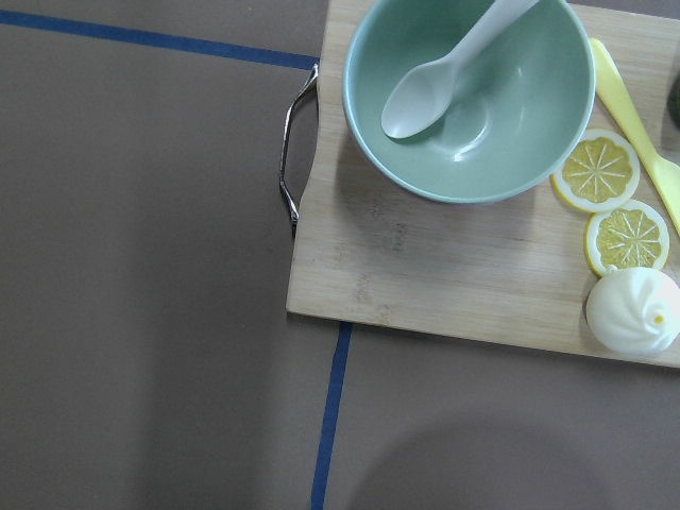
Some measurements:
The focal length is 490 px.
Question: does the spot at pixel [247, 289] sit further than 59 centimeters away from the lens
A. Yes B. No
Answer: B

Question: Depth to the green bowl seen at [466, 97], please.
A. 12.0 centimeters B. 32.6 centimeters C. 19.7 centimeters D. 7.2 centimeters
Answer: B

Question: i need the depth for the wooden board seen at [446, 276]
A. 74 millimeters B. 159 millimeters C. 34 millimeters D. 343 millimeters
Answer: D

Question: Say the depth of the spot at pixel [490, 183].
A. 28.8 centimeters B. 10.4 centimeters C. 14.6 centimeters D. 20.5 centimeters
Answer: A

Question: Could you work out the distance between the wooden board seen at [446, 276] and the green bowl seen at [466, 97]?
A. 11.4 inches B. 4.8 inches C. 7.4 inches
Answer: B

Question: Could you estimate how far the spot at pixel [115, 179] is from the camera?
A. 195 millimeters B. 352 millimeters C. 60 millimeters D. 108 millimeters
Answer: B

